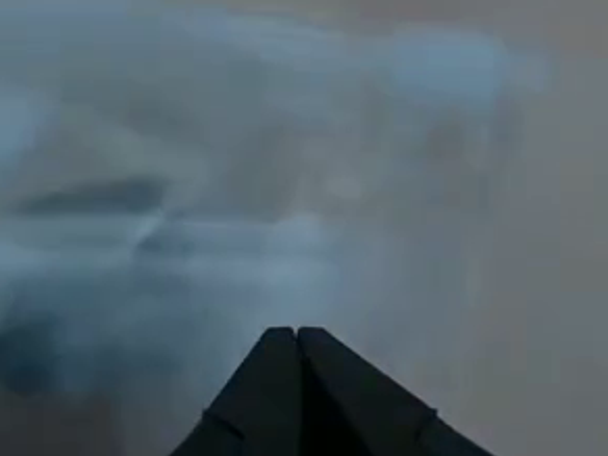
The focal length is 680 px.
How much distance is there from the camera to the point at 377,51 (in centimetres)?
21.5

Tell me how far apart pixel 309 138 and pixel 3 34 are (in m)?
0.108

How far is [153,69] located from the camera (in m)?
0.215

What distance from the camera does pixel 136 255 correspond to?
0.216 metres

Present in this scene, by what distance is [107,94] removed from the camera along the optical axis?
0.708 feet

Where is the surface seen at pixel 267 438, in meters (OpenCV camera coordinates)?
(-0.004, 0.021, 0.067)

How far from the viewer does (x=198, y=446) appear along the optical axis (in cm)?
6.4

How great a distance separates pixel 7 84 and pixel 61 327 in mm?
83

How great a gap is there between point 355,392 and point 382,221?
0.140m

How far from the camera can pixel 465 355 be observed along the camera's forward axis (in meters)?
0.216

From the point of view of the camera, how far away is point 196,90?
0.707 feet

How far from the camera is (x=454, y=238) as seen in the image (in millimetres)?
215

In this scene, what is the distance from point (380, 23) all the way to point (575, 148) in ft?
0.233

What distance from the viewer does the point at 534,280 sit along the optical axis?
0.707 ft

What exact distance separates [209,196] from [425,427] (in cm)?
15.5

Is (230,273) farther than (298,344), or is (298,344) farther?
(230,273)

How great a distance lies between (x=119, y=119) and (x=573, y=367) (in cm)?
16.3

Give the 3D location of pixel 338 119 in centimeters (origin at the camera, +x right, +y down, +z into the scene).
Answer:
(1.0, -3.4, 21.5)

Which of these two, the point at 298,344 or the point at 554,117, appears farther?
the point at 554,117

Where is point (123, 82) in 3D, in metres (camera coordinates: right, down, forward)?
(-0.059, -0.048, 0.216)

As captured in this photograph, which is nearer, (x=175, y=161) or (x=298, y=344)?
(x=298, y=344)
